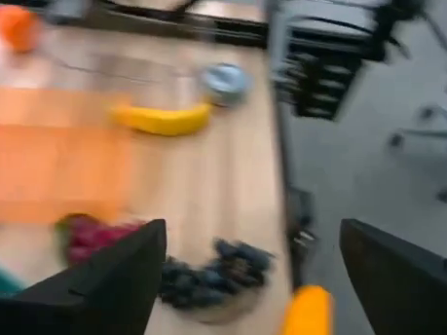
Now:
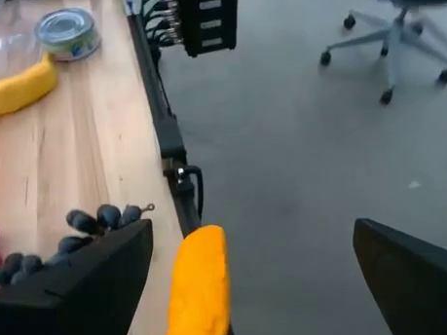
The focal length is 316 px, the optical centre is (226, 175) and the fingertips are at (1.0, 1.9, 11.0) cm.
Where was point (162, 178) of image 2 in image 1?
[281, 232]
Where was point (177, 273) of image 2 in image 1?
[294, 319]
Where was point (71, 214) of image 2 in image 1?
[217, 242]
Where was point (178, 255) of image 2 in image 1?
[296, 304]
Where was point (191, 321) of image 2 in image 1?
out of view
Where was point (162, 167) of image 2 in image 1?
[284, 224]
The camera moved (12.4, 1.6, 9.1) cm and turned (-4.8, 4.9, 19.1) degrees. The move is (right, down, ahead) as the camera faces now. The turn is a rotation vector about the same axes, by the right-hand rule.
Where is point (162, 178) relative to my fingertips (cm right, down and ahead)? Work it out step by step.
Match in image 1: (281, 232)
Lens distortion: small
With the camera's turn undone = (281, 232) rotated by (4.8, -4.9, -19.1) degrees = (264, 189)
Disparity in x = 264 - 162 = 102 px
Pixels from centre = 264 - 226 = 38 px
Depth = (focal length * move right - pixels from centre * move ahead) / disparity = (316 * 12.4 - 38 * 9.1) / 102 = (3918.4 - 345.8) / 102 = 3572.6 / 102 = 35.0 cm
Right of the camera = (x - centre x) * depth / focal length = (162 - 226) * 35.0 / 316 = -7.1 cm
Down from the camera = (y - centre y) * depth / focal length = (178 - 175) * 35.0 / 316 = 0.3 cm
Offset = (right, down, depth) - fingertips = (-7.1, 0.3, 35.0) - (1.0, 1.9, 11.0) = (-8.1, -1.6, 24.0) cm
If I closed now, would that point be between the fingertips? no
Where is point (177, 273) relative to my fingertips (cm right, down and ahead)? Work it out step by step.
Match in image 1: (294, 319)
Lens distortion: small
With the camera's turn undone = (294, 319) rotated by (4.8, -4.9, -19.1) degrees = (302, 262)
Disparity in x = 302 - 177 = 125 px
Pixels from centre = 302 - 226 = 76 px
Depth = (focal length * move right - pixels from centre * move ahead) / disparity = (316 * 12.4 - 76 * 9.1) / 125 = (3918.4 - 691.6) / 125 = 3226.8 / 125 = 25.8 cm
Right of the camera = (x - centre x) * depth / focal length = (177 - 226) * 25.8 / 316 = -4.0 cm
Down from the camera = (y - centre y) * depth / focal length = (273 - 175) * 25.8 / 316 = 8.0 cm
Offset = (right, down, depth) - fingertips = (-4.0, 8.0, 25.8) - (1.0, 1.9, 11.0) = (-5.0, 6.1, 14.8) cm
If I closed now, would that point be between the fingertips? no
